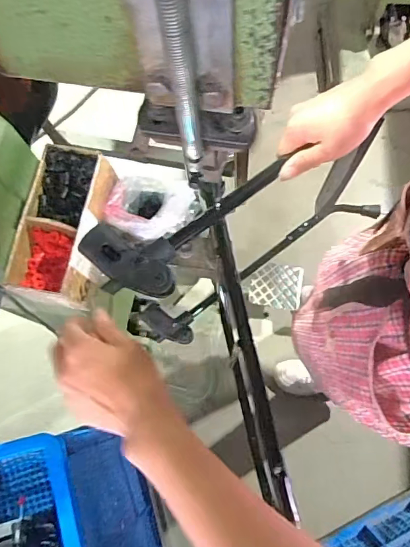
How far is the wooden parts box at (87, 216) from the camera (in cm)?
55.0
